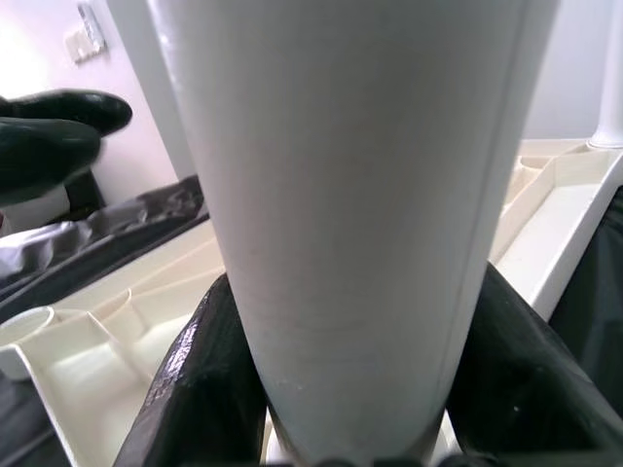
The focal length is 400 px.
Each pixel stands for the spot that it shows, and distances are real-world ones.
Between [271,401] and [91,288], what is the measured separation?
0.31 metres

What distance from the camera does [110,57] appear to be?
3.097 feet

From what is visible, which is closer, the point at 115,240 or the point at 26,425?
the point at 26,425

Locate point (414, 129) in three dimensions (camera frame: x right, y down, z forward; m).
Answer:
(0.012, -0.012, 0.046)

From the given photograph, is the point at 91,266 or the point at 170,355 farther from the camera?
the point at 91,266

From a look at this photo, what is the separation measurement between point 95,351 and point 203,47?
342mm

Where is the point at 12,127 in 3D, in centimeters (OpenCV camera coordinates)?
(-10.5, -3.5, 13.6)

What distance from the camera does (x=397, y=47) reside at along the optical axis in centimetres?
4.2

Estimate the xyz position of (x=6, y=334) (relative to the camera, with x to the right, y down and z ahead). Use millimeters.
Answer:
(-237, 81, 302)

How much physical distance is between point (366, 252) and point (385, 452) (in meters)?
0.04

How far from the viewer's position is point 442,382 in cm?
6.1

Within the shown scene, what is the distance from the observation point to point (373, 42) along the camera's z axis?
41 millimetres

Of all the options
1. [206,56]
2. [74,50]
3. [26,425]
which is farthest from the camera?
[74,50]

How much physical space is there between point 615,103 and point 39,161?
0.44 metres

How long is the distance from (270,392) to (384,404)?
0.060 feet

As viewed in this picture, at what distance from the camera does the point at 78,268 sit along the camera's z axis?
1.473ft

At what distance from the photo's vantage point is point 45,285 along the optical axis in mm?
434

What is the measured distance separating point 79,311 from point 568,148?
0.47m

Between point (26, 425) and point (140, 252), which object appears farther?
point (140, 252)

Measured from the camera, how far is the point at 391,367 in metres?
0.06

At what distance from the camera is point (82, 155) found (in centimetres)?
15.2

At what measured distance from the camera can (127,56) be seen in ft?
2.97

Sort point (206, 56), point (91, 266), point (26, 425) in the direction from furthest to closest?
1. point (91, 266)
2. point (26, 425)
3. point (206, 56)
